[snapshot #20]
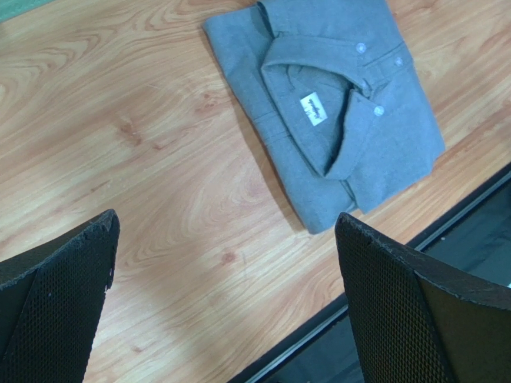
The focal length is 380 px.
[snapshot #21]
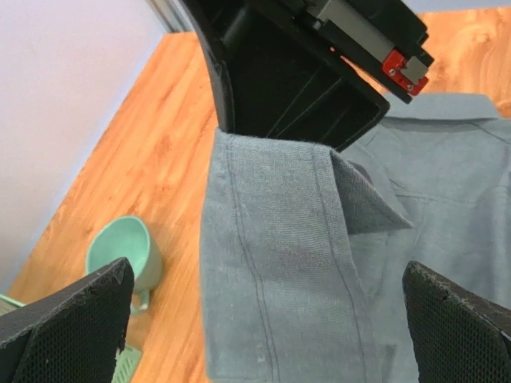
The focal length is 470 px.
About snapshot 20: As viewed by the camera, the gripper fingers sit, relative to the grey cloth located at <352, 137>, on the left.
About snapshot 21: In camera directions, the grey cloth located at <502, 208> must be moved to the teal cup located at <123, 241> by 38 cm to the left, 4 cm down and 16 cm forward.
